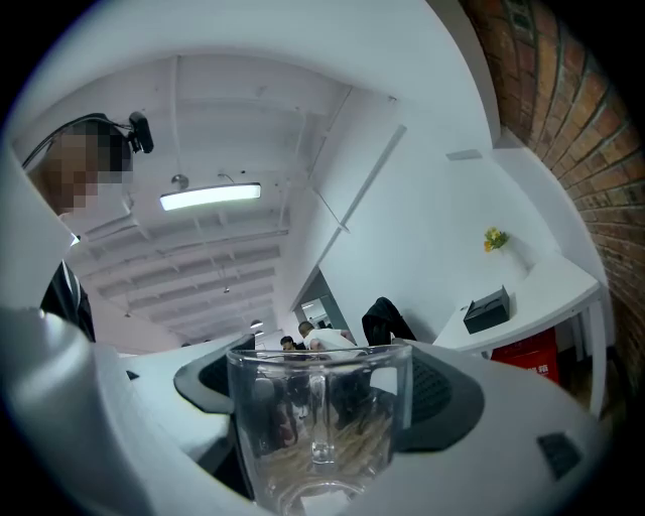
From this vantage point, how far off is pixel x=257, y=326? Depth: 5.33 meters.
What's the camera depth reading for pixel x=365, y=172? Close to 1.32 meters.
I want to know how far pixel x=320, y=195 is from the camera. 2.01 meters or so.
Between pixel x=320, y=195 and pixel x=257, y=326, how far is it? That's roughly 5.37 meters.
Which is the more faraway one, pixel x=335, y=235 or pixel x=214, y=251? That's pixel x=214, y=251.
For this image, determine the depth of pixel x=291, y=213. Estimated at 2.95 meters.
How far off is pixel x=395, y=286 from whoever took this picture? 1.38 meters.
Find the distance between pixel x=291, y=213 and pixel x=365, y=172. About 1.93 meters, straight-line.
